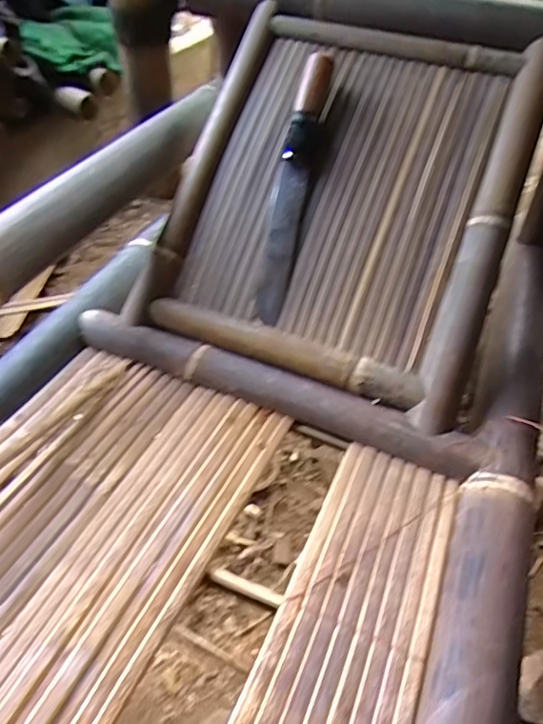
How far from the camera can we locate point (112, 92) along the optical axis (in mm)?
1430

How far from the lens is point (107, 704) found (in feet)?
1.28

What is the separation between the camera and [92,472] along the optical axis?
0.53 meters

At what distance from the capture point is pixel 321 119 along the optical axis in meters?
0.68

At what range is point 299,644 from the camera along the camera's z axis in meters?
0.43

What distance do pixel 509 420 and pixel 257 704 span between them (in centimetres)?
35.3

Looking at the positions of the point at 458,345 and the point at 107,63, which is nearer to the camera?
the point at 458,345

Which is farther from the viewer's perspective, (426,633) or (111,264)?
(111,264)

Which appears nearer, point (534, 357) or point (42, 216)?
point (42, 216)

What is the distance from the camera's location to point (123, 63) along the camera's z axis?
49.17 inches

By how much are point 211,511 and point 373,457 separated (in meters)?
0.17

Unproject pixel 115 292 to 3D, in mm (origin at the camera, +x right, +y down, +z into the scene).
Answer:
(-203, -90, 727)

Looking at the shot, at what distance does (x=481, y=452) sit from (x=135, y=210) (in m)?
1.13

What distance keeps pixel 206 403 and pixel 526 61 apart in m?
0.54

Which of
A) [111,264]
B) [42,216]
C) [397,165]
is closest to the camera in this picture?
[42,216]

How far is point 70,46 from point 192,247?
37.73 inches

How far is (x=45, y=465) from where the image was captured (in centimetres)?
54.0

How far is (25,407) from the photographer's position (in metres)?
0.59

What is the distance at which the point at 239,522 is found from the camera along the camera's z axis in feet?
2.83

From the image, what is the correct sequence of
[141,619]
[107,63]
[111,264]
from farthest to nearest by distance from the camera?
[107,63]
[111,264]
[141,619]

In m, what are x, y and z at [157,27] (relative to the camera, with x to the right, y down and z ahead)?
(-0.230, -0.675, 1.125)

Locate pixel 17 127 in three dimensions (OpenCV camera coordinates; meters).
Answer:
(-0.552, -0.511, 1.212)

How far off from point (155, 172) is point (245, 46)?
0.662 feet
